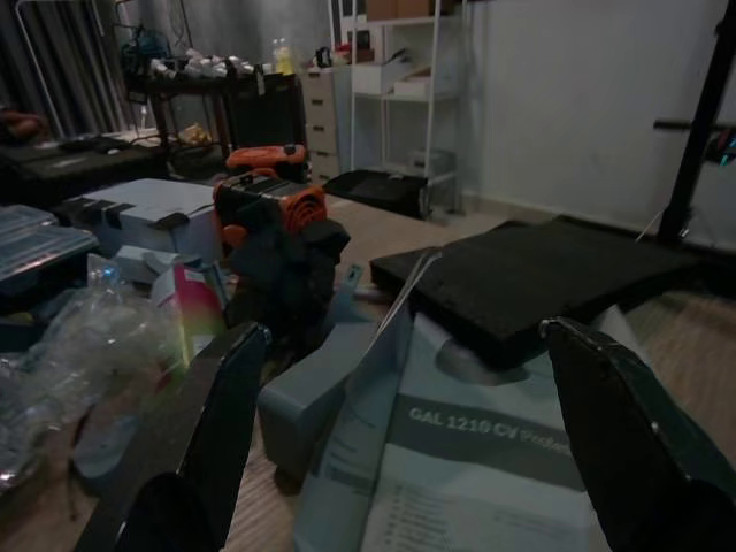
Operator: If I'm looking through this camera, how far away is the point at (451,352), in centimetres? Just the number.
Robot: 29.1
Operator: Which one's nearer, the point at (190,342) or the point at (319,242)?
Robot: point at (190,342)
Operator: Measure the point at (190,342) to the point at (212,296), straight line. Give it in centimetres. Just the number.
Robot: 6.8
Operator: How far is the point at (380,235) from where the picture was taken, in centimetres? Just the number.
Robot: 51.6
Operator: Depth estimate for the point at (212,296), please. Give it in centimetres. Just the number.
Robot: 34.4
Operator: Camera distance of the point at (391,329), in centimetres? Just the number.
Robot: 25.4
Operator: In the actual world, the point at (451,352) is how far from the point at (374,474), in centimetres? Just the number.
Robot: 10.3
